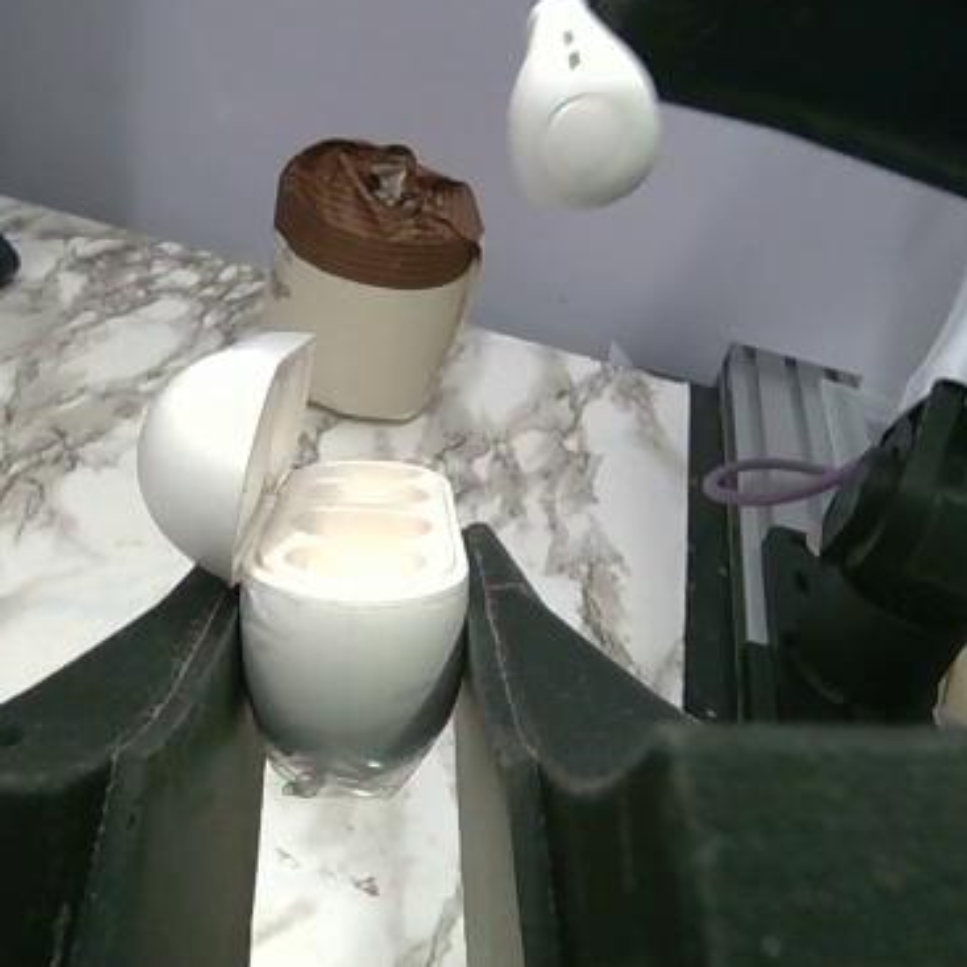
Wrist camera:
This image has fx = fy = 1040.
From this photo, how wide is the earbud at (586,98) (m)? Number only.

0.015

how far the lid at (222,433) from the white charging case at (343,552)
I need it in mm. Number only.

18

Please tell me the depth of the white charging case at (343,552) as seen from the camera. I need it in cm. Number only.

10.9

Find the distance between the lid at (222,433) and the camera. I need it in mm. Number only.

101

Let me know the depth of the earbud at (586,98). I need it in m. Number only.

0.104

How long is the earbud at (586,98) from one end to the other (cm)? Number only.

2.2

